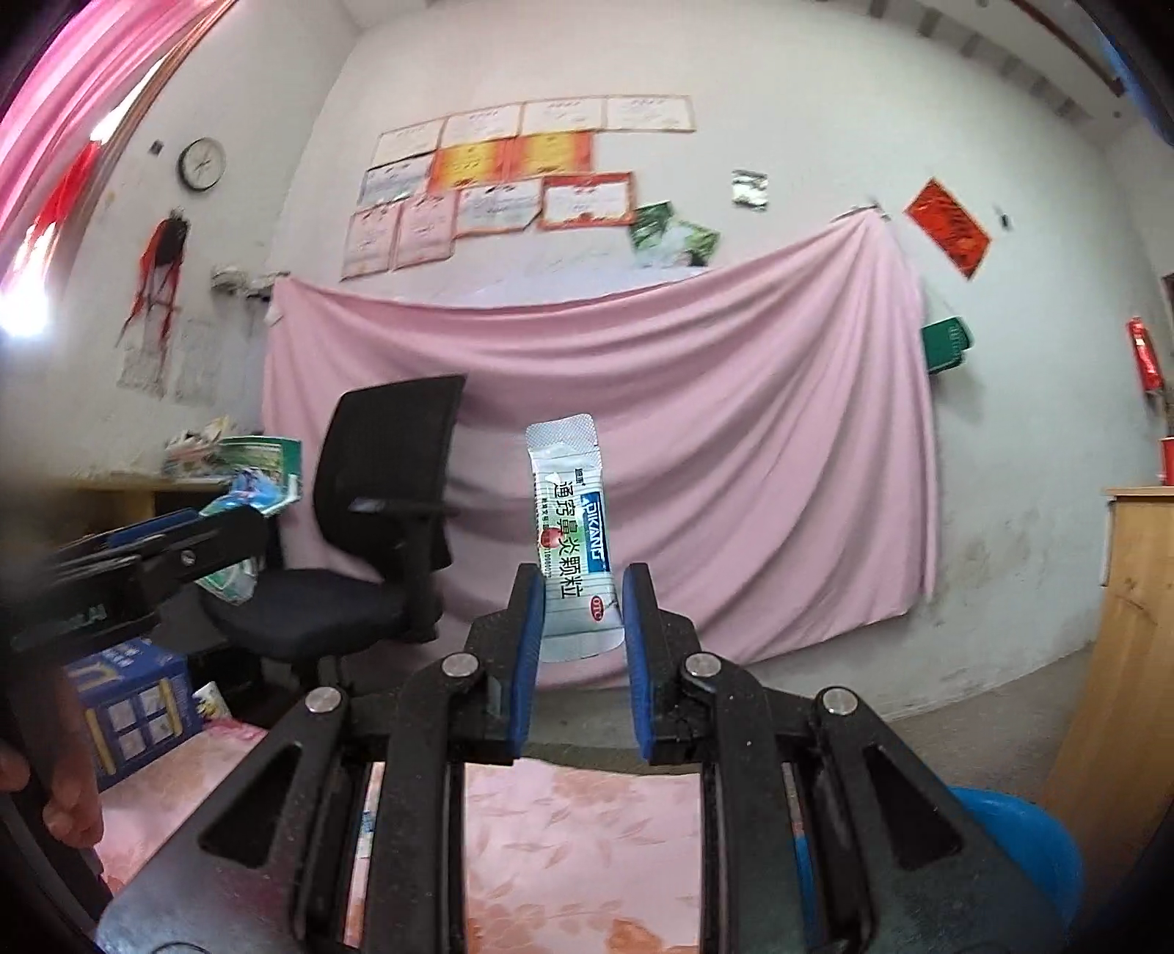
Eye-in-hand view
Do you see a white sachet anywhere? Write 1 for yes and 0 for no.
1
